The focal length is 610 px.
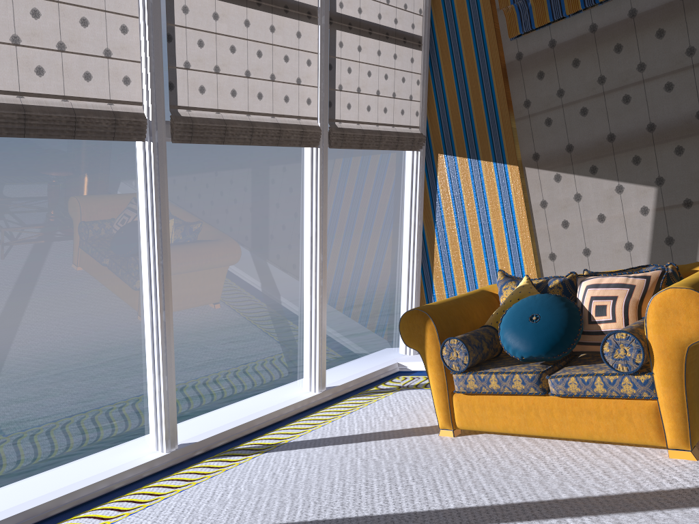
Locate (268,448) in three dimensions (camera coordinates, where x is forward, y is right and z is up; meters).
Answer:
(4.19, -0.65, -1.25)

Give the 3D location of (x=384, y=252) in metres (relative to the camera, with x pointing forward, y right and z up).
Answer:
(31.28, 1.14, 0.84)

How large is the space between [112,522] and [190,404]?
24.5m

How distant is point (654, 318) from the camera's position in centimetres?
284

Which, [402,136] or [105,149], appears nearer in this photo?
[402,136]

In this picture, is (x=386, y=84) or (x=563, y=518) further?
(x=386, y=84)

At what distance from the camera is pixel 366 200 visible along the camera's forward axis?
30882 mm

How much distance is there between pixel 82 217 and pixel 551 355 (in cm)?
2432

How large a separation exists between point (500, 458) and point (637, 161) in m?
2.86

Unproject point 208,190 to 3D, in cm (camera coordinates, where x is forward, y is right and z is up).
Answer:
(2732, -695, 351)

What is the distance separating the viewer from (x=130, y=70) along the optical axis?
368 centimetres

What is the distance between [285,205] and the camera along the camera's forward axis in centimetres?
2894

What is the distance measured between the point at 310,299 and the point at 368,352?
26243 mm

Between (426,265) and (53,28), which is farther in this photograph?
(426,265)

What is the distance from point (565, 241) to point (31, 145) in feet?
78.5

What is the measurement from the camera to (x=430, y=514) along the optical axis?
107 inches

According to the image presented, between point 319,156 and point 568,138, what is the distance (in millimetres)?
2137

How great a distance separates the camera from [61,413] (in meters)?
23.4

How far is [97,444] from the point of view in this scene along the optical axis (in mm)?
24336

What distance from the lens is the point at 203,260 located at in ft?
88.2

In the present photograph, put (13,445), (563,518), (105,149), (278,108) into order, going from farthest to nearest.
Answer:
1. (105,149)
2. (13,445)
3. (278,108)
4. (563,518)

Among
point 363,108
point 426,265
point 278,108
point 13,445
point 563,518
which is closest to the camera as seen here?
point 563,518

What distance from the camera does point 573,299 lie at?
3719 millimetres
